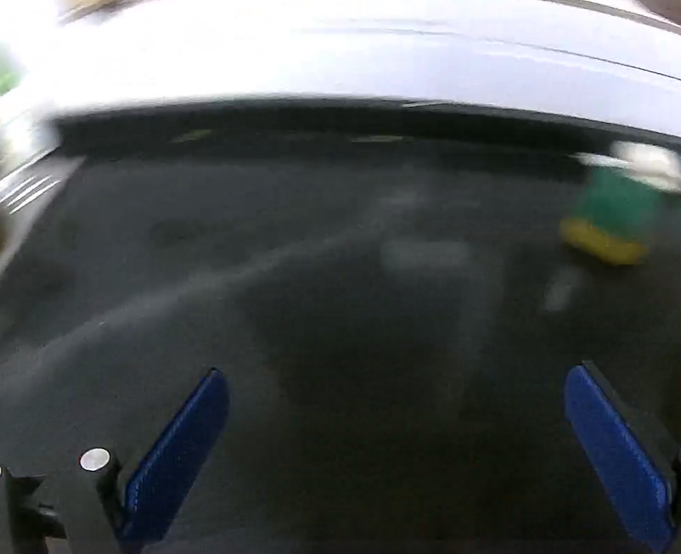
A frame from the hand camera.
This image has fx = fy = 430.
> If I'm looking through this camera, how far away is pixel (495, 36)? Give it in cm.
34.1 cm
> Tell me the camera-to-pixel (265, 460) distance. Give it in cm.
24.0 cm
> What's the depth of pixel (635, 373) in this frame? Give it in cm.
25.2 cm
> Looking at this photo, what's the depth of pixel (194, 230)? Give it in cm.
36.3 cm
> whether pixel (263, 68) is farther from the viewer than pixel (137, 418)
Yes
